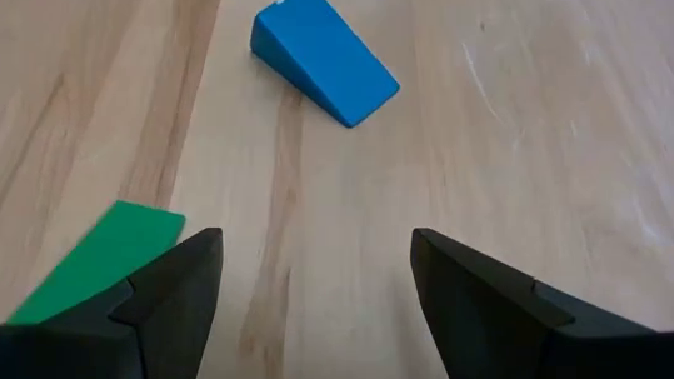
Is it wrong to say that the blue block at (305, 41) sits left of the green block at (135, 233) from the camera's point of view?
yes
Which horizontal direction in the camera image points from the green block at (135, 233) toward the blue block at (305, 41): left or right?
right
